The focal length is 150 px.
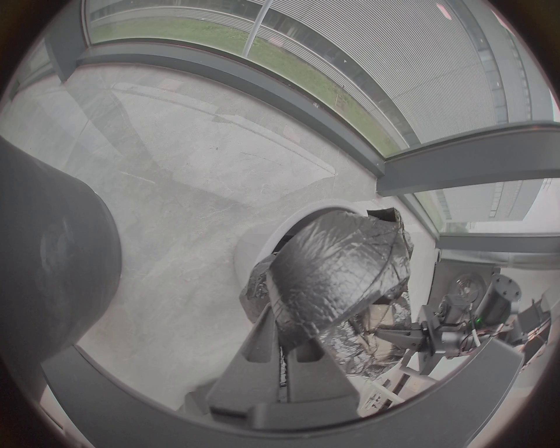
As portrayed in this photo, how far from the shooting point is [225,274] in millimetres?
336

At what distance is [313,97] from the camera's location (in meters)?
0.378

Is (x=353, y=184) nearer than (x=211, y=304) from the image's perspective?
No

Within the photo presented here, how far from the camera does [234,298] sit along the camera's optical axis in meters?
0.343

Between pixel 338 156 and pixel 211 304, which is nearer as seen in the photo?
pixel 211 304

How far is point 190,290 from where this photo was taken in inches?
11.83

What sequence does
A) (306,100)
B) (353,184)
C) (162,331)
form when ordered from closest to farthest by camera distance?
(162,331) < (306,100) < (353,184)

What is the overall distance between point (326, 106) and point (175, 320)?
754 millimetres

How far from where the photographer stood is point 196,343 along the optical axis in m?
0.294

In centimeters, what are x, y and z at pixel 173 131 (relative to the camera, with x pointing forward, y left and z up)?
(27.8, 25.4, 22.2)

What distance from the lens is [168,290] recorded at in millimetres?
278

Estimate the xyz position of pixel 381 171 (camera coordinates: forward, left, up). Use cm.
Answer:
(55.8, -44.4, 23.2)

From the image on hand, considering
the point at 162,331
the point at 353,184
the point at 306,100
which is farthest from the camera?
the point at 353,184

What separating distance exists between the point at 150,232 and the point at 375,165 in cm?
78.8

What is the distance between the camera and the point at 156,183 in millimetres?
272

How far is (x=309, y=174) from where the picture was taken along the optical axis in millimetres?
433

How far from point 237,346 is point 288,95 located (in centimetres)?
73.4

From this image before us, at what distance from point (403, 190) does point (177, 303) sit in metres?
0.837

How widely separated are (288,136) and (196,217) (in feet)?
1.105

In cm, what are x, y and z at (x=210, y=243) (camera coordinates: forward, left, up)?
(32.6, 15.8, -4.3)

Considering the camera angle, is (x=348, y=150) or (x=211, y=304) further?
(x=348, y=150)

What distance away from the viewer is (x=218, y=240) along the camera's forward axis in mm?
333

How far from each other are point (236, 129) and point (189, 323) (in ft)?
1.646
